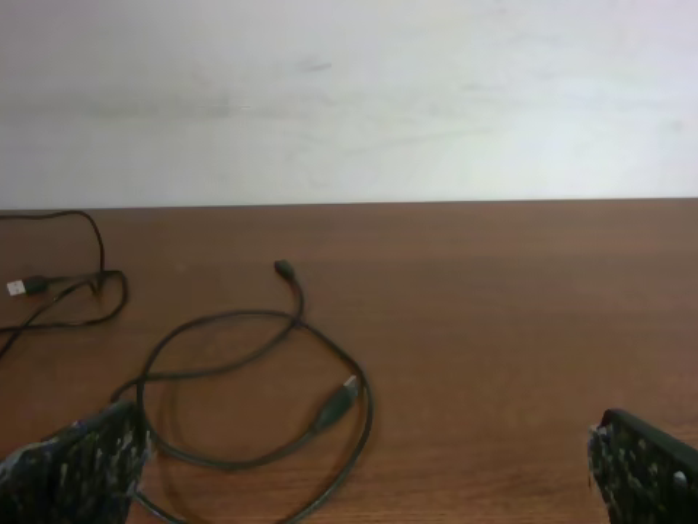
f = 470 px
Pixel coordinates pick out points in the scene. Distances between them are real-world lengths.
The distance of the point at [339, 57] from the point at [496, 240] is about 10.9 in.
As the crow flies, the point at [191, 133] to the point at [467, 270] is 14.8 in.
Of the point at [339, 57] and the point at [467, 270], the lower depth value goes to the point at [467, 270].
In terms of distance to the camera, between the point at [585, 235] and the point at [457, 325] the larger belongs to the point at [585, 235].
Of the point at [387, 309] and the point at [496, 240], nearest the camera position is the point at [387, 309].
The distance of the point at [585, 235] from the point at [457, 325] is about 9.4 in.
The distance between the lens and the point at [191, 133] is 23.4 in.
